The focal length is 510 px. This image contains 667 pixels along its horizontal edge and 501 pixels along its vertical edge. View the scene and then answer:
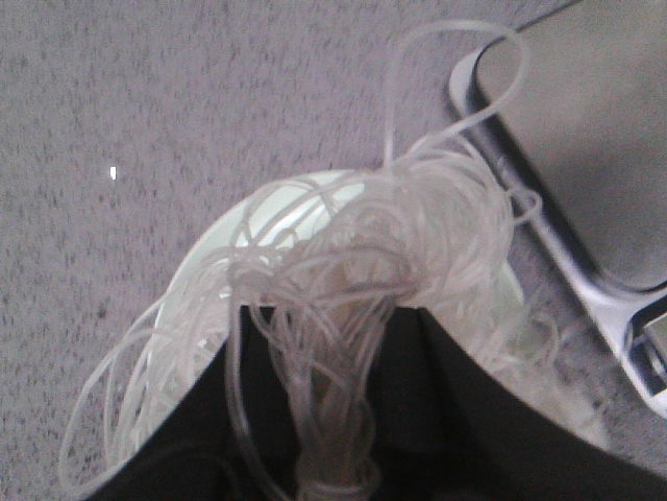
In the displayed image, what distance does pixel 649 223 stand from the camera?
9.05 inches

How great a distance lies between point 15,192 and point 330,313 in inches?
10.67

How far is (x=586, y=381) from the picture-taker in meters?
0.243

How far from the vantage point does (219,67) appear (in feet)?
1.057

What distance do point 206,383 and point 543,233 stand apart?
20.6 centimetres

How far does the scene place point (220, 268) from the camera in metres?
0.265

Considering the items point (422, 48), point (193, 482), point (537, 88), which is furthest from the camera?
point (422, 48)

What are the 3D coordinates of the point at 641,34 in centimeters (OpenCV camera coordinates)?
(15.6, -9.8, 26.2)

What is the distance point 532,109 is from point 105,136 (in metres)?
0.243

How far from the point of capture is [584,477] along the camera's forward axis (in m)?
0.061

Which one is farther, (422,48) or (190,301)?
(422,48)

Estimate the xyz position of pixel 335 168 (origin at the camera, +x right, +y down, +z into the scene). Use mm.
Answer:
(0, -33, 291)

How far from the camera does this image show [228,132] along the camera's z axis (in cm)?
30.6

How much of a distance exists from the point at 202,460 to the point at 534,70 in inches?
9.87

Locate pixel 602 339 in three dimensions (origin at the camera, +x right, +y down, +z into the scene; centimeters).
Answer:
(12.9, 5.4, 24.8)

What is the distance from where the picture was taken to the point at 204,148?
30.3 centimetres

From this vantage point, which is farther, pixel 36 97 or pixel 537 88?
pixel 36 97

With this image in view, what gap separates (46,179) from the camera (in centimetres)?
30.6

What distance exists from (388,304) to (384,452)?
0.041 metres

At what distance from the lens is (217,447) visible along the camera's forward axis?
0.073 metres

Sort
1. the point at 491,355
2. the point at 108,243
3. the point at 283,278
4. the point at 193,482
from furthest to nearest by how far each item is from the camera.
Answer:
1. the point at 108,243
2. the point at 491,355
3. the point at 283,278
4. the point at 193,482

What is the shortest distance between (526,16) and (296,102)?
150mm

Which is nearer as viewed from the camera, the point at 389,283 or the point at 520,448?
the point at 520,448
